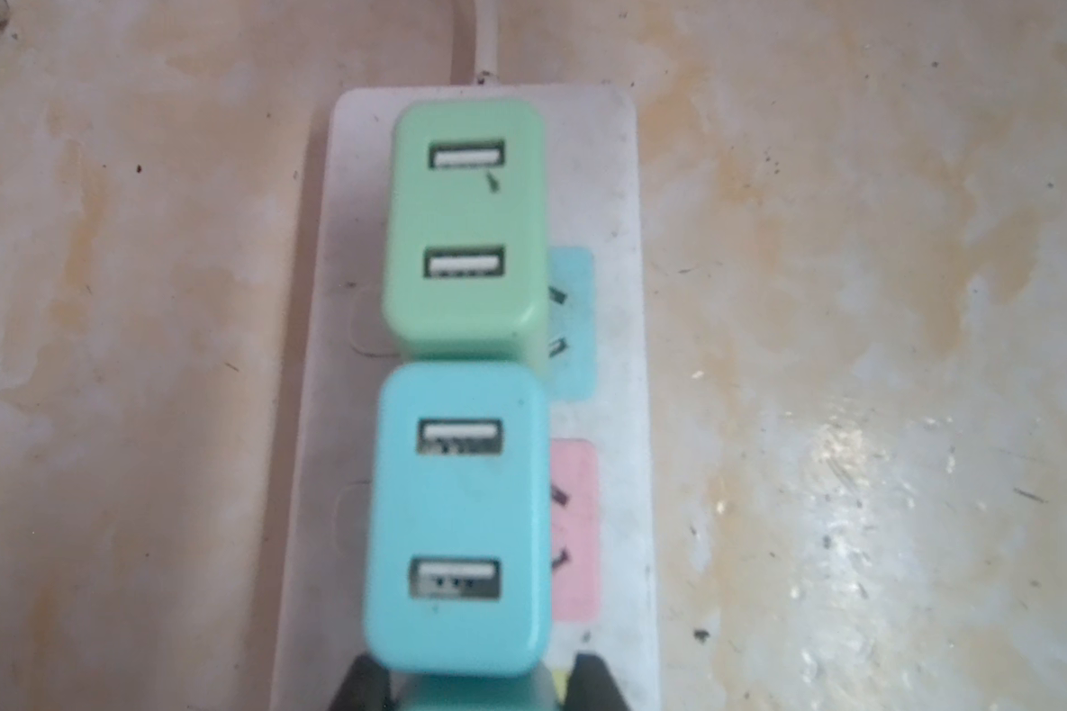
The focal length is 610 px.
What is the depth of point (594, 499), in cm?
12.8
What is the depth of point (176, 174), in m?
0.191
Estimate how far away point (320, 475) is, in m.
0.132
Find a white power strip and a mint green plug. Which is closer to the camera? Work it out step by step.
White power strip: pixel (606, 606), depth ≈ 12.2 cm
Mint green plug: pixel (468, 204), depth ≈ 9.5 cm
Compare the depths: 9.5 < 12.2
Answer: mint green plug
